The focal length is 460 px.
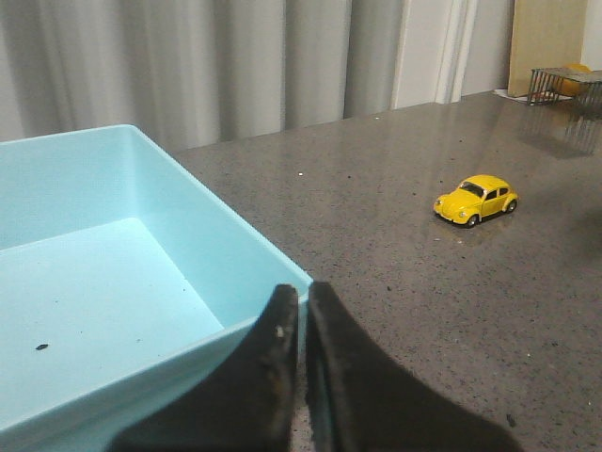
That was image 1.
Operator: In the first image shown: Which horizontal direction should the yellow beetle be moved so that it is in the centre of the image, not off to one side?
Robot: Left.
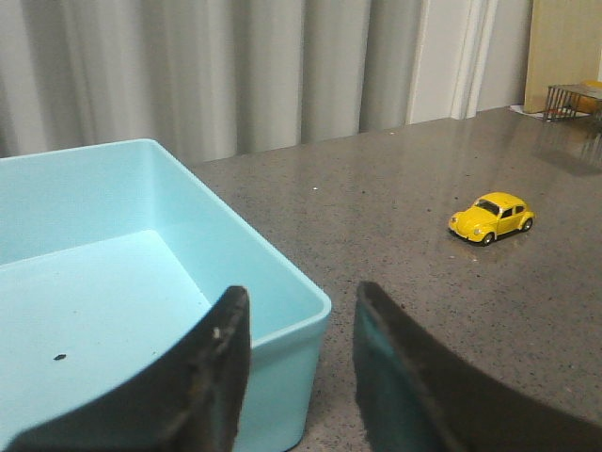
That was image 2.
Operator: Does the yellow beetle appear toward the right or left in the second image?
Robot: Right.
